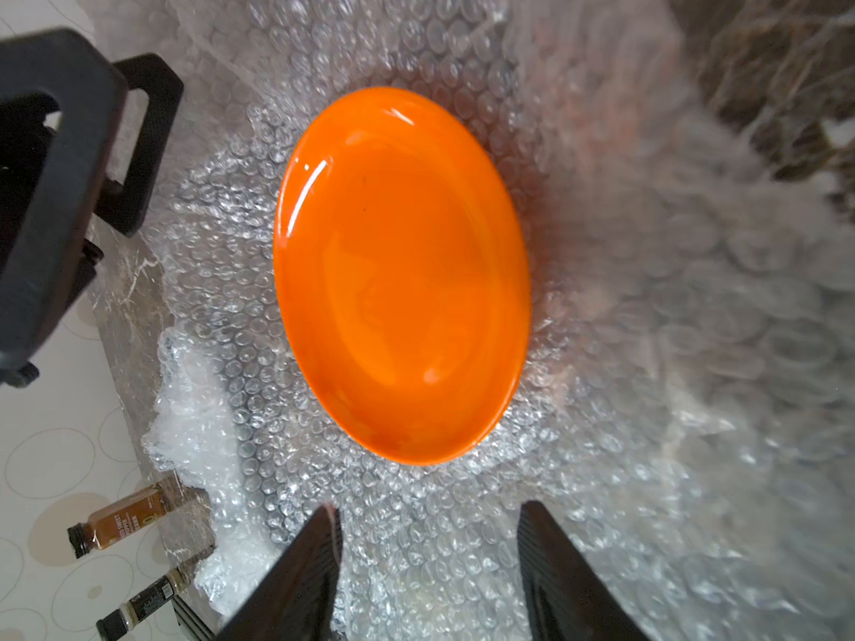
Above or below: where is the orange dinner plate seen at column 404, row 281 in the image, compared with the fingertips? In the image, the orange dinner plate seen at column 404, row 281 is above the fingertips.
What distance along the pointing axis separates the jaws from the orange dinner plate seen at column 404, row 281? Approximately 89 mm.
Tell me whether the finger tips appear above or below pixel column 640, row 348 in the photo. The finger tips appear below pixel column 640, row 348 in the photo.
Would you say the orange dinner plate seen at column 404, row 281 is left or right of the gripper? Should be left.
